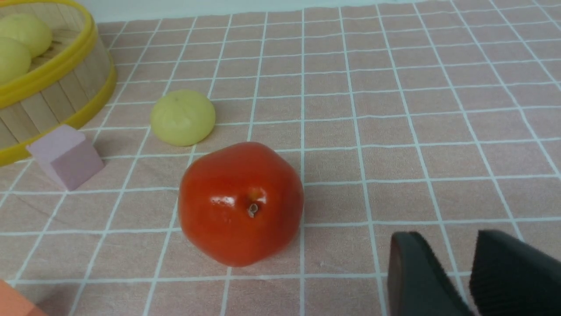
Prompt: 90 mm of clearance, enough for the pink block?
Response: yes

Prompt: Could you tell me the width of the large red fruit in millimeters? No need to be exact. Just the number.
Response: 77

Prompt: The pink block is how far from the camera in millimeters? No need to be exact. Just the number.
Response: 308

